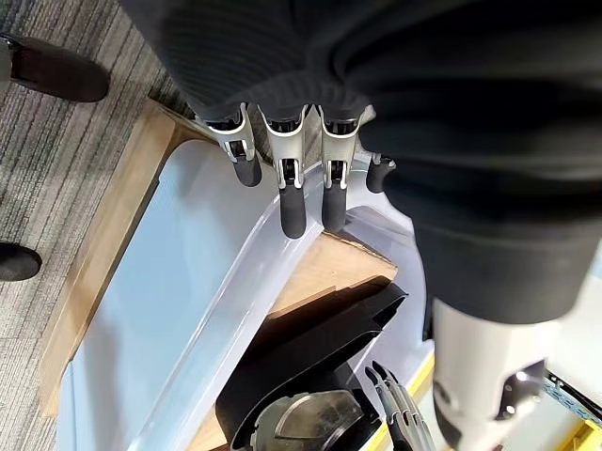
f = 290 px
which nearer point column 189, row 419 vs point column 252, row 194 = point column 189, row 419
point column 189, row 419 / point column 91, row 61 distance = 0.53 metres
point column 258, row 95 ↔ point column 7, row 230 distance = 0.62 metres
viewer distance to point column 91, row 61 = 0.44 metres
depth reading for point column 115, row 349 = 0.32 metres
